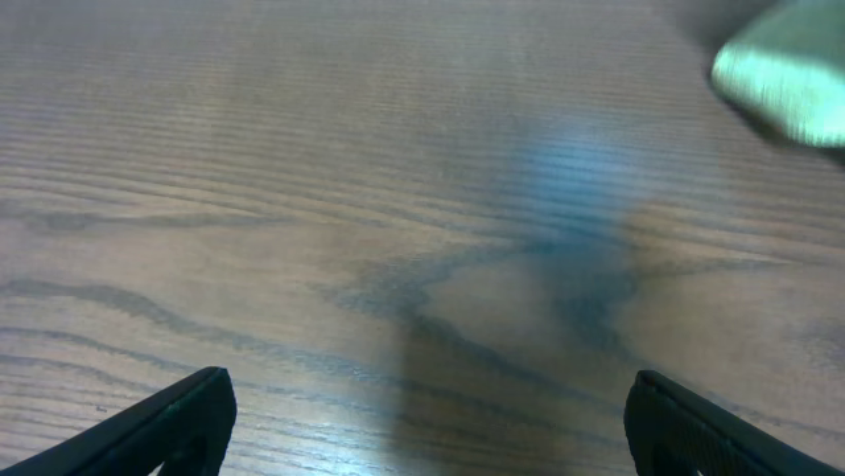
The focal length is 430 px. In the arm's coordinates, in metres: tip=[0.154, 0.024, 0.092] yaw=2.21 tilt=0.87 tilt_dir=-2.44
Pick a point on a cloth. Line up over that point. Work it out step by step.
Cloth: at (788, 82)
Going straight down, the gripper lands at: (439, 409)
Offset right in the picture ~ 0.180 m
Offset up in the picture ~ 0.154 m
Picture right, in the arm's axes = (cos(yaw), sin(yaw)) = (cos(2.21), sin(2.21)) = (-0.597, 0.803)
Picture up, in the arm's axes = (-sin(yaw), cos(yaw)) = (-0.803, -0.597)
Move = offset right * picture right + offset up * picture up = 0.180 * (-0.597, 0.803) + 0.154 * (-0.803, -0.597) = (-0.231, 0.053) m
Target = tip + move = (0.154, 0.024) + (-0.231, 0.053) = (-0.077, 0.077) m
Length of the move = sqrt((-0.231)**2 + 0.053**2) = 0.237 m
Lined up before the move (within 0.02 m)? 0.237 >= 0.02, so no
